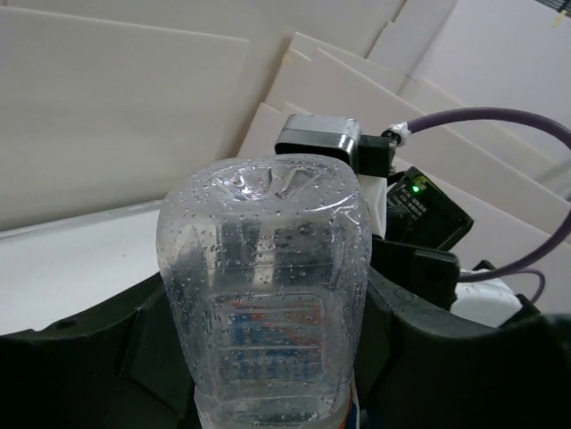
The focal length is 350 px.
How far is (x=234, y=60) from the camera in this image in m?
0.907

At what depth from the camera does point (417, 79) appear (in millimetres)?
1863

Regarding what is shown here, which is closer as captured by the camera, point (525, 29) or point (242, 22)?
point (242, 22)

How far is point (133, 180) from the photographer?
0.908 m

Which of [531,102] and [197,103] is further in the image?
[531,102]

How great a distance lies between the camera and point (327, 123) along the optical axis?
19.0 cm

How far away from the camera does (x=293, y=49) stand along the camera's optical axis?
1014 mm

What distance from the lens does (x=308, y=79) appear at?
101.2 cm

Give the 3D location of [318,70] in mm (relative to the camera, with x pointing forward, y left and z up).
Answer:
(992, -88, 425)

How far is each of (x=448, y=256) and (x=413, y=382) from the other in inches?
5.07

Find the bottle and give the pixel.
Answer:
(265, 268)

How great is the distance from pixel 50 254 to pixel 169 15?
0.539 meters

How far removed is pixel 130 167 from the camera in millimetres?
871

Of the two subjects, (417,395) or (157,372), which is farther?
(157,372)

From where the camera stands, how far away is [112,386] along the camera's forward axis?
6.6cm

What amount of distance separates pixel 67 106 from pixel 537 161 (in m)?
1.917

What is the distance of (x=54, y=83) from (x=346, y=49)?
1.022 meters

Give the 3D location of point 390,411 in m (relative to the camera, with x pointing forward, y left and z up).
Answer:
(0.077, -0.023, -0.043)
